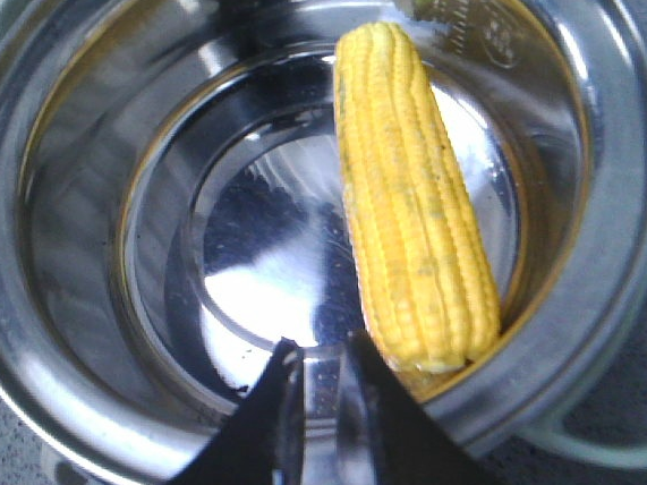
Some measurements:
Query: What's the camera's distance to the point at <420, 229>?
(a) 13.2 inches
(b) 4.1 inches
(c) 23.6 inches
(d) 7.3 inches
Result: (d) 7.3 inches
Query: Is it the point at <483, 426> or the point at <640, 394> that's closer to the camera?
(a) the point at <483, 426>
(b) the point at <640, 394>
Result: (a) the point at <483, 426>
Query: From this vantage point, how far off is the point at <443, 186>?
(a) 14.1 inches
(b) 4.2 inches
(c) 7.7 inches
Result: (c) 7.7 inches
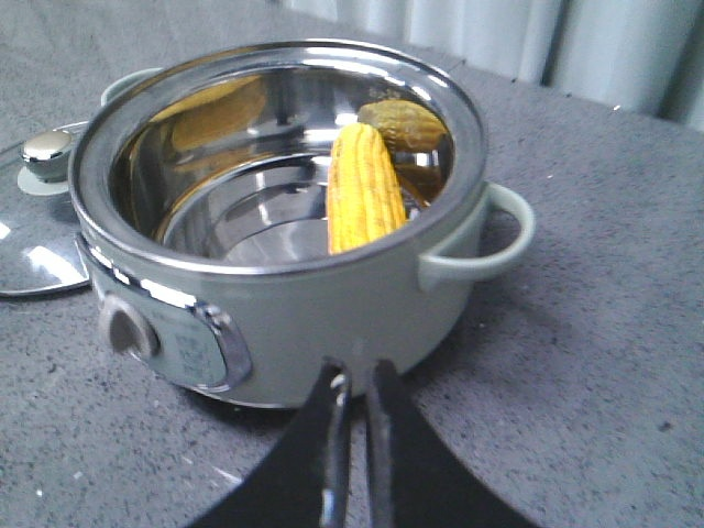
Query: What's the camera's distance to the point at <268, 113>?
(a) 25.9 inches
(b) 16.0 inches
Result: (b) 16.0 inches
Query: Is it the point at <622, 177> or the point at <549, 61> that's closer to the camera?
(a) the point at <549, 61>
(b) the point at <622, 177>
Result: (b) the point at <622, 177>
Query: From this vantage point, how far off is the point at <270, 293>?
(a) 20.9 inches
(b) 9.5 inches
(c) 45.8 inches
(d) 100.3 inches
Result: (b) 9.5 inches
